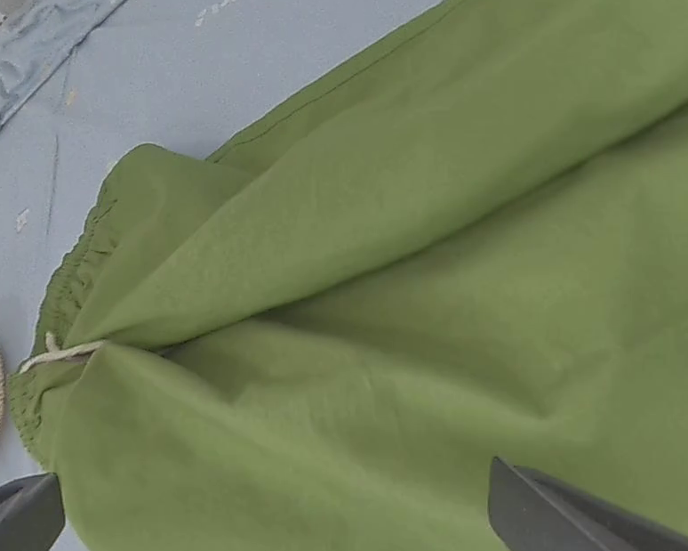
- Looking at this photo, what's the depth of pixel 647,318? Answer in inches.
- About 6.3 inches
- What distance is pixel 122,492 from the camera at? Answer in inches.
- About 9.2 inches
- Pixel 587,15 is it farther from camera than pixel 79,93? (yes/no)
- No
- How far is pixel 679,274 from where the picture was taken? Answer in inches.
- About 6.2 inches
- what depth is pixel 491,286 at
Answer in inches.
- About 7.6 inches
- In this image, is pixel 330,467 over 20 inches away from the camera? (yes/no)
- No
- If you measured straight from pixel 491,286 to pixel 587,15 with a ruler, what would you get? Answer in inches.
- About 5.0 inches
